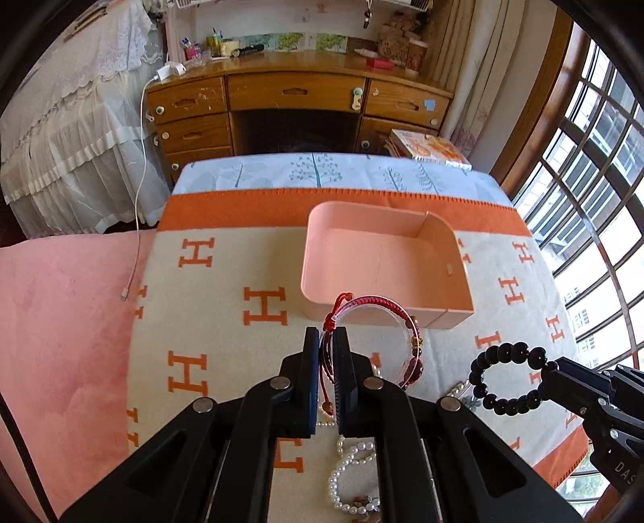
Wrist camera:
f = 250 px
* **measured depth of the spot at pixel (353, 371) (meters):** 0.084
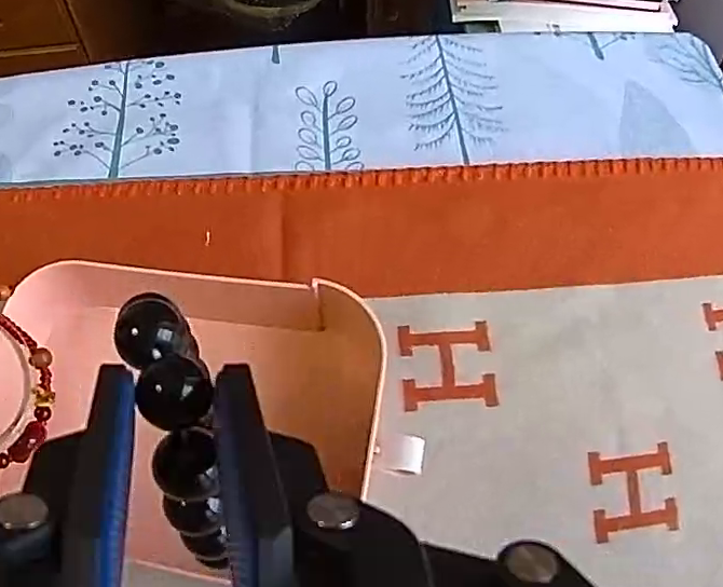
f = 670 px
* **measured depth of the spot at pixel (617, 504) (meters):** 0.290
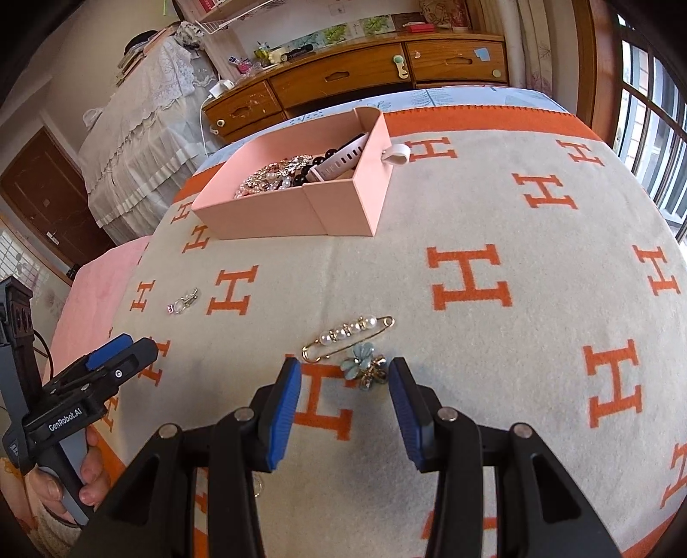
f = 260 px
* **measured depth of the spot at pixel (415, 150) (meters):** 0.220
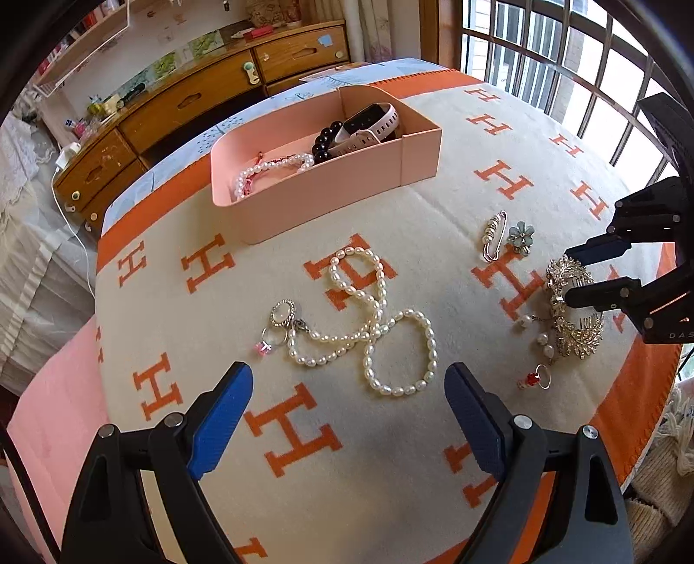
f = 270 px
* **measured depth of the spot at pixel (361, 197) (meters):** 0.202
